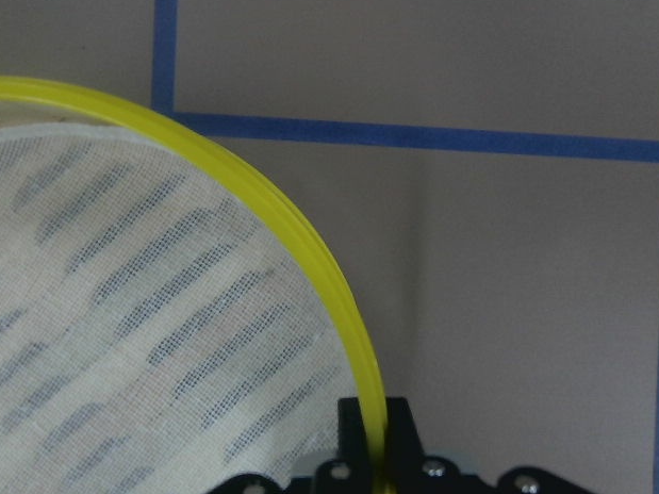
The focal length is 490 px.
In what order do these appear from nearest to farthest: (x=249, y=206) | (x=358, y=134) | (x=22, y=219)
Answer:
(x=249, y=206), (x=22, y=219), (x=358, y=134)

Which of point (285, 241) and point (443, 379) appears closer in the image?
point (285, 241)

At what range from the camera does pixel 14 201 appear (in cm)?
16.7

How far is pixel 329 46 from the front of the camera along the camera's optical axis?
22.0cm

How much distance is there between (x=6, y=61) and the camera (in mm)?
219

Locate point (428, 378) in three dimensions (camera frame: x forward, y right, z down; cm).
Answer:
(22.2, 4.5, 5.9)

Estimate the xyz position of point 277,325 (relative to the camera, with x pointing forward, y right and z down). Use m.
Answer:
(0.167, -0.018, 0.027)

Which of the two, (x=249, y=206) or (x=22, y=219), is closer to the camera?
(x=249, y=206)

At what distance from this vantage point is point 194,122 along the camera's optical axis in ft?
0.72

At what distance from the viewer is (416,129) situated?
0.722 feet

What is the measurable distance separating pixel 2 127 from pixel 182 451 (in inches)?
4.86

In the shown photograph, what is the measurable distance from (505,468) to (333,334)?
122 millimetres

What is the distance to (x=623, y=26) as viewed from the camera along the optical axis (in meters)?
0.22

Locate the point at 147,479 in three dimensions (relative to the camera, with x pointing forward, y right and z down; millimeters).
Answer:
(176, -65, 83)

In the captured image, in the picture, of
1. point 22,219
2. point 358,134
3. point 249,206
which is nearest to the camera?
point 249,206

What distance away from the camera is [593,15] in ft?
0.72

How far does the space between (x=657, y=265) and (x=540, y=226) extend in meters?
0.06

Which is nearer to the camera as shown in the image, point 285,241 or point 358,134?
point 285,241

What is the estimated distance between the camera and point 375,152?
0.723ft

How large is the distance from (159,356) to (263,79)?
12.6 centimetres

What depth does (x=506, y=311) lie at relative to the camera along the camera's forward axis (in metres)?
0.22

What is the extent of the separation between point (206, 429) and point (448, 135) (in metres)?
0.16

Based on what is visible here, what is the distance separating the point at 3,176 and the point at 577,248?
0.752 ft
